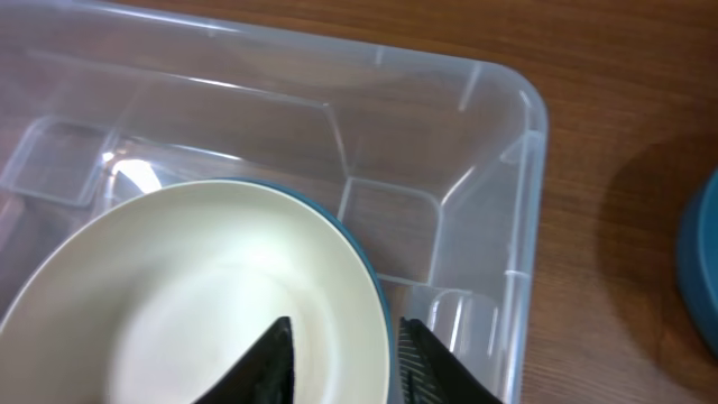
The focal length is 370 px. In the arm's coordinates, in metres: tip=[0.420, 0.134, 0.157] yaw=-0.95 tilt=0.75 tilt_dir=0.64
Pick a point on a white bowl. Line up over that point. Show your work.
White bowl: at (213, 257)
Spot straight below the gripper: (359, 326)
Error right in the picture ≈ -0.097 m
Error up in the picture ≈ 0.043 m
Picture right, in the arm's axes = (cos(yaw), sin(yaw)) = (cos(-0.95), sin(-0.95)) = (0.582, -0.813)
Picture up, in the arm's axes = (-sin(yaw), cos(yaw)) = (0.813, 0.582)
Move = error right × picture right + error up × picture up = -0.097 × (0.582, -0.813) + 0.043 × (0.813, 0.582) = (-0.021, 0.104) m
Target = tip + move = (0.420, 0.134) + (-0.021, 0.104) = (0.399, 0.238) m
Length of the move = √((-0.021)² + 0.104²) = 0.106 m
Lined up already (within 0.02 m)? 0.106 ≥ 0.02, so no
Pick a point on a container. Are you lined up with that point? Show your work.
Container: at (155, 99)
Spot straight below the gripper: (359, 326)
Error right in the picture ≈ -0.141 m
Error up in the picture ≈ 0.146 m
Picture right, in the arm's axes = (cos(yaw), sin(yaw)) = (cos(-0.95), sin(-0.95)) = (0.582, -0.813)
Picture up, in the arm's axes = (-sin(yaw), cos(yaw)) = (0.813, 0.582)
Move = error right × picture right + error up × picture up = -0.141 × (0.582, -0.813) + 0.146 × (0.813, 0.582) = (0.037, 0.200) m
Target = tip + move = (0.420, 0.134) + (0.037, 0.200) = (0.457, 0.334) m
Length of the move = √(0.037² + 0.200²) = 0.203 m
Lined up (within 0.02 m)? 0.203 ≥ 0.02, so no
